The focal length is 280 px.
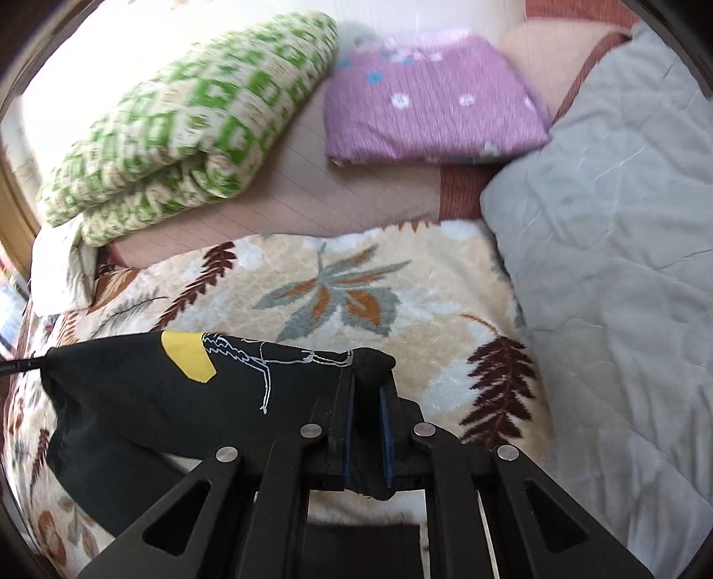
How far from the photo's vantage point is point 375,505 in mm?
168

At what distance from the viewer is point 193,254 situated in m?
0.386

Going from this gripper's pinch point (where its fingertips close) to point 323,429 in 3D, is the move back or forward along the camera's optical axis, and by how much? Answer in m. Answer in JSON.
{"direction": "back", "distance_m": 0.051}

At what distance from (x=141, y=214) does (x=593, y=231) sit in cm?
51.6

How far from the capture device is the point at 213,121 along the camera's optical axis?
176mm

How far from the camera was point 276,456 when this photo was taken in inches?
2.58

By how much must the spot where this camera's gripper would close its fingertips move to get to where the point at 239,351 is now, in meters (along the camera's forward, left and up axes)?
(0.037, 0.083, 0.007)

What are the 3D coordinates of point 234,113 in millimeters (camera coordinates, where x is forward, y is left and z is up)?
(188, 121, 180)

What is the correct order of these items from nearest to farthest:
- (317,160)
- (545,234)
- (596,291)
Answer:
(596,291) → (545,234) → (317,160)

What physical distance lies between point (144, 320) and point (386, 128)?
43.2 cm

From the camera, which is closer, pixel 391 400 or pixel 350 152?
pixel 391 400

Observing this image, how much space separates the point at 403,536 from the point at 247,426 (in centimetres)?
13.2

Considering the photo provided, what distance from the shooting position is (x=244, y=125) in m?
0.202

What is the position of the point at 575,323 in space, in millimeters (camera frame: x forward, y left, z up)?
(147, -146, -12)

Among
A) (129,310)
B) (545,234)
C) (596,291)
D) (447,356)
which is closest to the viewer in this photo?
(596,291)

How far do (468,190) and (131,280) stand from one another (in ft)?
2.039

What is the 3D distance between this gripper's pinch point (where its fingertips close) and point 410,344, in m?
0.128

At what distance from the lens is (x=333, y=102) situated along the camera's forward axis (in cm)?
27.8

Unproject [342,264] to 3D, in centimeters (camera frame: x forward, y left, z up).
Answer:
(33.1, 2.6, 5.0)

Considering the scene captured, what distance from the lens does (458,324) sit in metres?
0.253

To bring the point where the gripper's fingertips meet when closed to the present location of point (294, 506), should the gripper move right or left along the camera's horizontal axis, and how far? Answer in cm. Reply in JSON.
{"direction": "left", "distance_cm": 1.7}

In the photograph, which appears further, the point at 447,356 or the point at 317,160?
the point at 317,160

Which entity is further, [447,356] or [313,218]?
[313,218]

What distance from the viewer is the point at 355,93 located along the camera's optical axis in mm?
264

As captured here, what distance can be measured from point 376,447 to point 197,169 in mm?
328

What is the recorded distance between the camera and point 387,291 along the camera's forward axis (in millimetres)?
295

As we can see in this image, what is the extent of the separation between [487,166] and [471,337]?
0.734 feet
